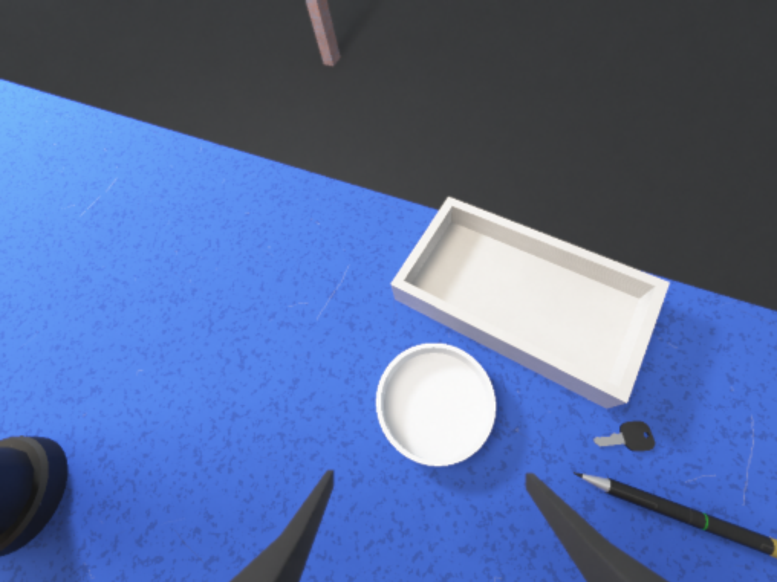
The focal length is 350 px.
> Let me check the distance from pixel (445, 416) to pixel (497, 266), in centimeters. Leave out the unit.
14.4
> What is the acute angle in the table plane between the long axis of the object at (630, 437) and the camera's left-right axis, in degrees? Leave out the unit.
6
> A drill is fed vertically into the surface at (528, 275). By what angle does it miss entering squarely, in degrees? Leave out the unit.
0
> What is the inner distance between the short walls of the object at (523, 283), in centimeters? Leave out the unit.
18.0
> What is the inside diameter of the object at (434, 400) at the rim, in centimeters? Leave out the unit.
8.5
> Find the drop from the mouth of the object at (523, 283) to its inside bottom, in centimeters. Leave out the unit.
2.5
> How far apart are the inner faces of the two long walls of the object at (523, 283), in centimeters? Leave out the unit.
9.1
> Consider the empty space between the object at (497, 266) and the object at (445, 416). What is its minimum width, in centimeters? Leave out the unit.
1.9
